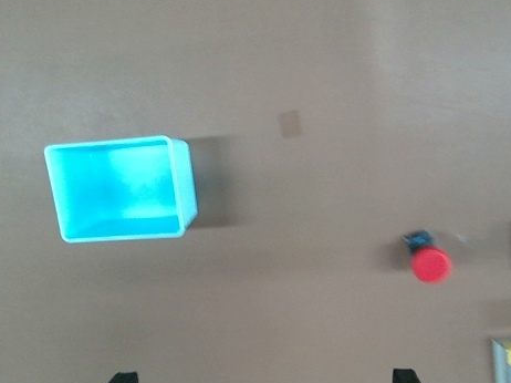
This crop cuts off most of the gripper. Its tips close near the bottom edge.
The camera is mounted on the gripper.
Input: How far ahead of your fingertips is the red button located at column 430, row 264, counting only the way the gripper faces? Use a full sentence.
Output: The axial distance from the jaws to the red button located at column 430, row 264 is 283 mm.
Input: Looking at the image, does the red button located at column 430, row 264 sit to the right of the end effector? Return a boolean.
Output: true
